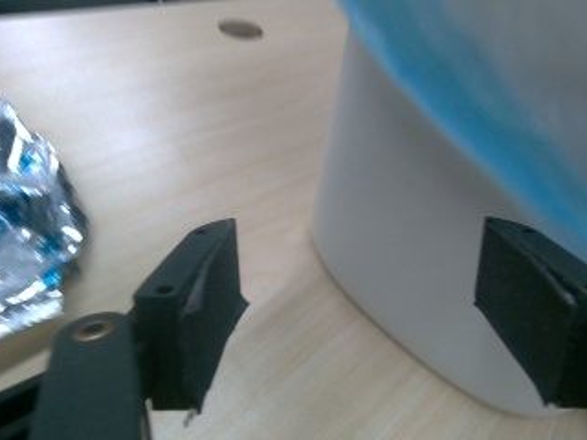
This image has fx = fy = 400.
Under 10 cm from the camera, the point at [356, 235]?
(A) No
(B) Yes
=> (A) No
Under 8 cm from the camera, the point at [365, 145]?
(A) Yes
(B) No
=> (B) No
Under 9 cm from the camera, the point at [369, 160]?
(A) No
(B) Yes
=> (A) No
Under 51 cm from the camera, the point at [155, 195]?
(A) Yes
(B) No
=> (A) Yes
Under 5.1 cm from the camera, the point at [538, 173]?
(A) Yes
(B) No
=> (B) No
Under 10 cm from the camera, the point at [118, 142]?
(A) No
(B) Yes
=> (A) No
